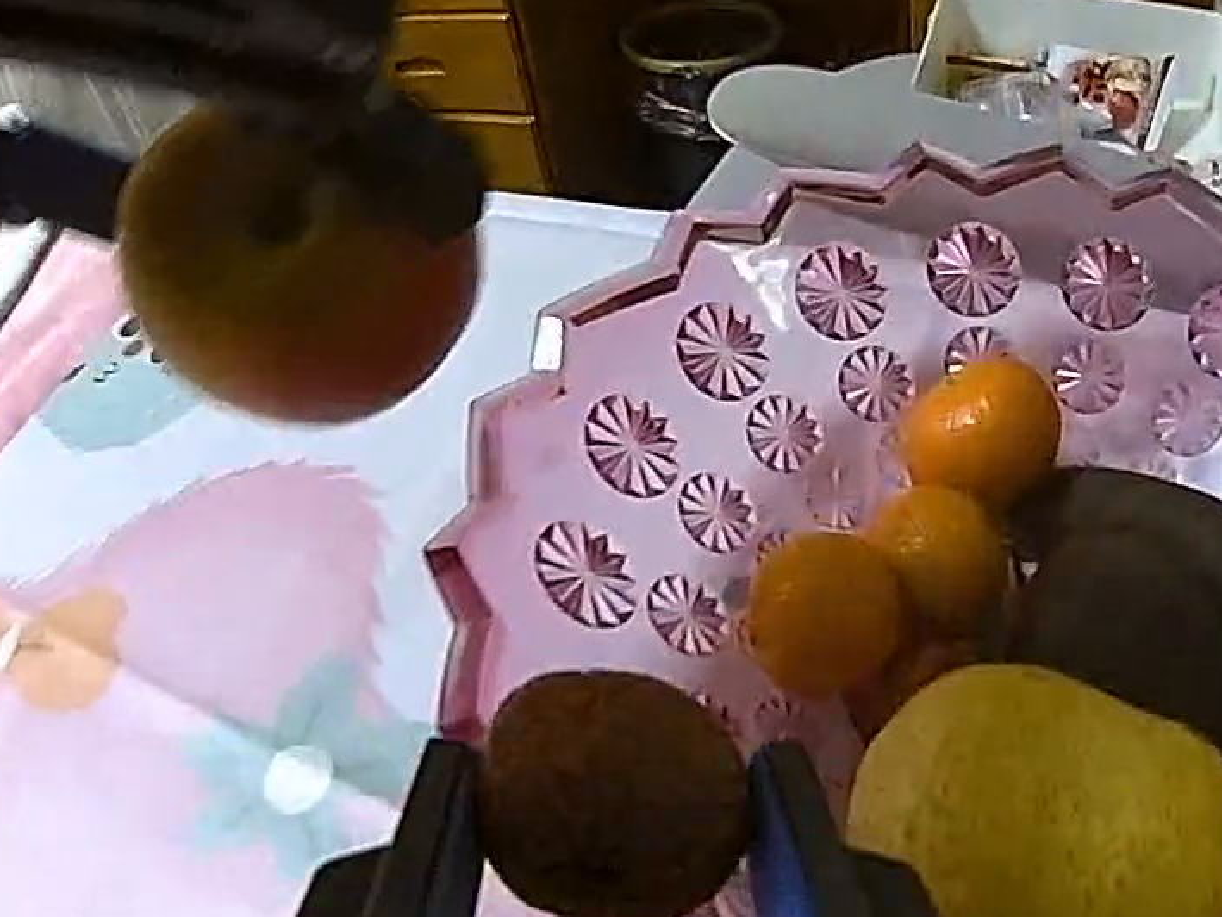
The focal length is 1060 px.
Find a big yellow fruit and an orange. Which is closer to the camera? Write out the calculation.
Big yellow fruit: pixel (1072, 828), depth ≈ 14.2 cm
Orange: pixel (824, 617), depth ≈ 23.8 cm
Comparison: 14.2 < 23.8
Closer: big yellow fruit
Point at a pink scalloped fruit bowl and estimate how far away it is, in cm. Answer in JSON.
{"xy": [728, 392], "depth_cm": 29.4}
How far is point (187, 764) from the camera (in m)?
0.285
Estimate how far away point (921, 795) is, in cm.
15.6
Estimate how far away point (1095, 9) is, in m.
0.711
